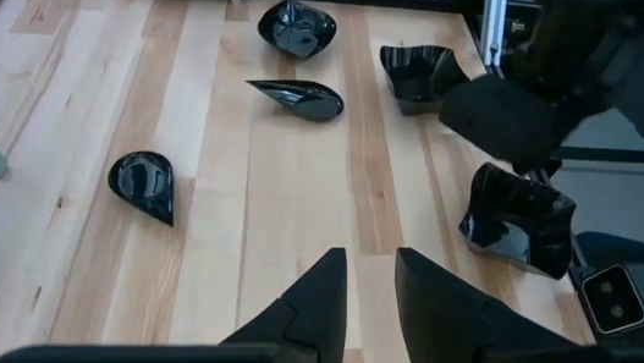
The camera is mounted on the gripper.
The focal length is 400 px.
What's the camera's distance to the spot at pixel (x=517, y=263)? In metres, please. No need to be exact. 0.31 metres
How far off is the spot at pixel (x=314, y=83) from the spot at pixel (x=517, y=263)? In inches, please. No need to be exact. 10 inches
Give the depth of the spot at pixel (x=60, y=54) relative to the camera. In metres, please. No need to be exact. 0.43 metres
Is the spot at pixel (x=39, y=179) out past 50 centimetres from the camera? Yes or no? no
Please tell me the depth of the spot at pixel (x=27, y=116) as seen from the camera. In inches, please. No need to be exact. 15 inches
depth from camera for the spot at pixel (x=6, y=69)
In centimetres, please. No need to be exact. 41 centimetres
